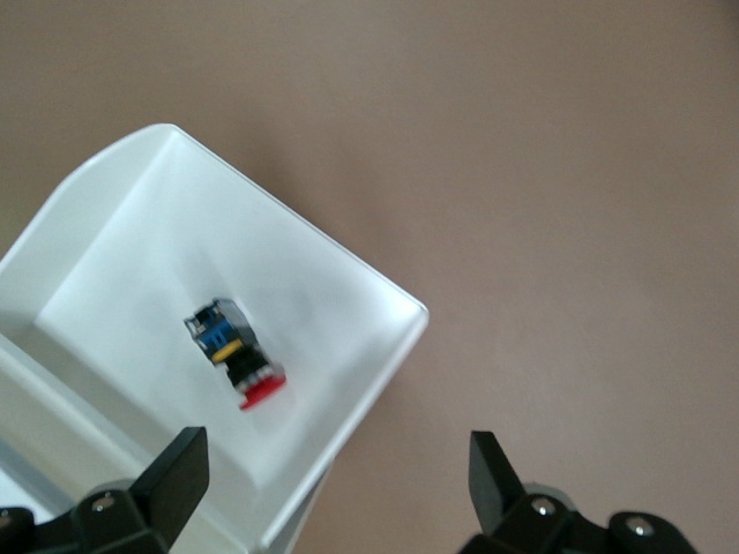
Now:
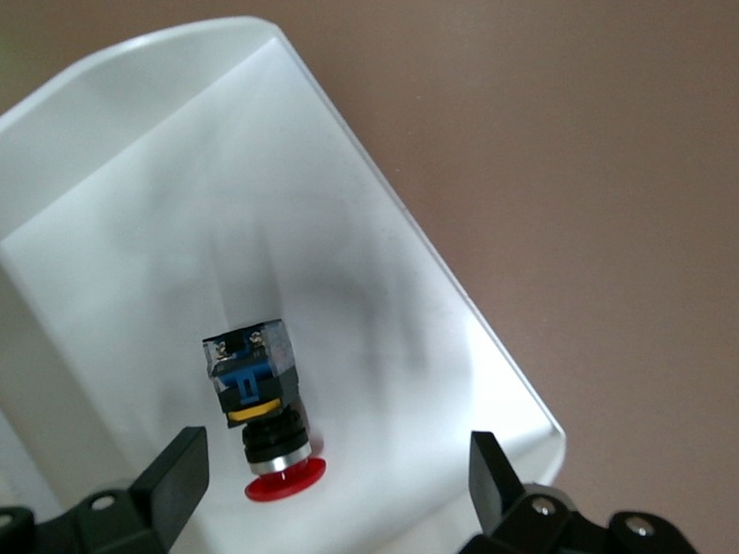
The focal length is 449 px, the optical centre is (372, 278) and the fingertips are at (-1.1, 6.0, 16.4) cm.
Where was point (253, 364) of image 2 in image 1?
[218, 325]
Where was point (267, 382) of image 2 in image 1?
[230, 334]
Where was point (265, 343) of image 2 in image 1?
[222, 312]
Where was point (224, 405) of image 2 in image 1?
[208, 355]
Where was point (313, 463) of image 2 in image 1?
[278, 378]
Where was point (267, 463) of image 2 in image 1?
[245, 381]
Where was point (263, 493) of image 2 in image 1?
[249, 403]
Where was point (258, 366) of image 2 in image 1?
[221, 325]
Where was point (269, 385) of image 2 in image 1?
[232, 335]
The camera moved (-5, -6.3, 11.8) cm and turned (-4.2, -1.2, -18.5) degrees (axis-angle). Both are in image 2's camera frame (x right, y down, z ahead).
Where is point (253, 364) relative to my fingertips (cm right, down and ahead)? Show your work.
Match in image 1: (218, 325)
Lens distortion: small
Without the rotation = (218, 325) rotated by (4.2, 1.2, 18.5) degrees = (227, 243)
Disparity in y = 243 - 364 = -121 px
Pixels from centre = 243 - 278 = -35 px
Depth = (focal length * move down - pixels from centre * move ahead) / disparity = (449 * (-6.3) - (-35) * 11.8) / (-121) = (-2828.7 - (-413)) / (-121) = -2415.7 / (-121) = 20.0 cm
Right of the camera = (x - centre x) * depth / focal length = (253 - 372) * 20.0 / 449 = -5.3 cm
Down from the camera = (y - centre y) * depth / focal length = (364 - 278) * 20.0 / 449 = 3.8 cm
From the fingertips = (right, down, depth) - fingertips = (-5.3, 3.8, 20.0) - (-1.1, 6.0, 16.4) = (-4.2, -2.2, 3.6) cm
If I closed now, would that point be between the fingertips? no
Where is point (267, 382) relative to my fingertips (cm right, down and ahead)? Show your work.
Match in image 1: (230, 334)
Lens distortion: small
Without the rotation = (230, 334) rotated by (4.2, 1.2, 18.5) degrees = (235, 255)
Disparity in y = 255 - 382 = -127 px
Pixels from centre = 255 - 278 = -23 px
Depth = (focal length * move down - pixels from centre * move ahead) / disparity = (449 * (-6.3) - (-23) * 11.8) / (-127) = (-2828.7 - (-271.4)) / (-127) = -2557.3 / (-127) = 20.1 cm
Right of the camera = (x - centre x) * depth / focal length = (267 - 372) * 20.1 / 449 = -4.7 cm
Down from the camera = (y - centre y) * depth / focal length = (382 - 278) * 20.1 / 449 = 4.7 cm
From the fingertips = (right, down, depth) - fingertips = (-4.7, 4.7, 20.1) - (-1.1, 6.0, 16.4) = (-3.6, -1.3, 3.7) cm
If I closed now, would that point be between the fingertips? no
